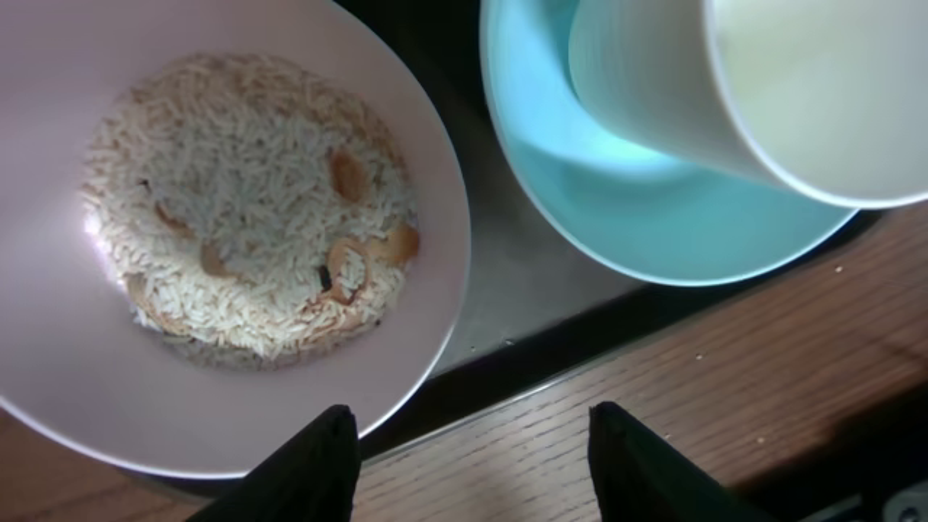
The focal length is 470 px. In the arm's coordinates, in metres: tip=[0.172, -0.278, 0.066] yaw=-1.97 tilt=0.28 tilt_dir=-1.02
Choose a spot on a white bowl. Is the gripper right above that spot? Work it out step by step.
White bowl: at (176, 419)
Spot straight below the gripper: (431, 314)
Error right in the image ≈ -0.073 m
Error up in the image ≈ -0.017 m
Image right, in the arm's axes = (cos(yaw), sin(yaw)) = (cos(-1.97), sin(-1.97)) = (-0.389, -0.921)
Image up, in the arm's axes = (-sin(yaw), cos(yaw)) = (0.921, -0.389)
Move = error right × image right + error up × image up = -0.073 × (-0.389, -0.921) + (-0.017) × (0.921, -0.389) = (0.013, 0.074) m
New position = tip + move = (0.172, -0.278) + (0.013, 0.074) = (0.185, -0.204) m
Distance to move = √(0.013² + 0.074²) = 0.075 m
Lined up (within 0.02 m)? 0.075 ≥ 0.02, so no
